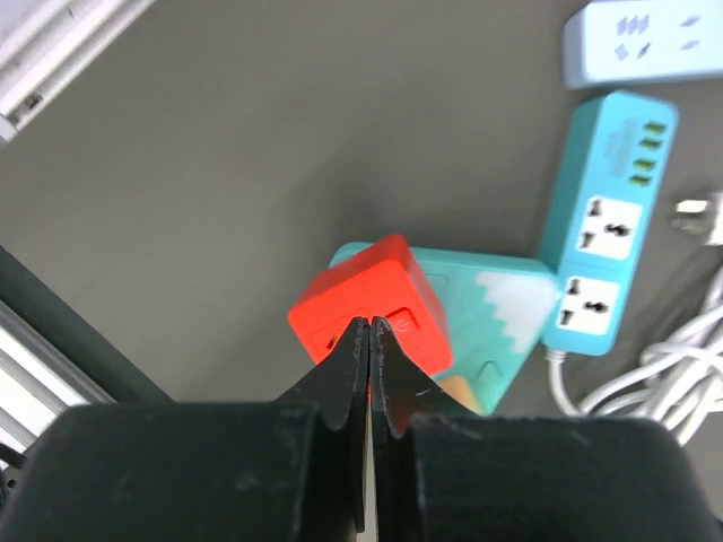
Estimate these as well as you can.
How far is the spot at x=193, y=41 from me, looking through this camera (millimeters)? -> about 264 millimeters
How far is the spot at x=662, y=518 from me, looking through this camera (millimeters)? -> about 29 millimeters
How far is the spot at x=530, y=382 from me, looking through this camera (millimeters)? -> about 315 millimeters
How far is the spot at x=490, y=55 from me, looking through this camera (millimeters)? -> about 279 millimeters
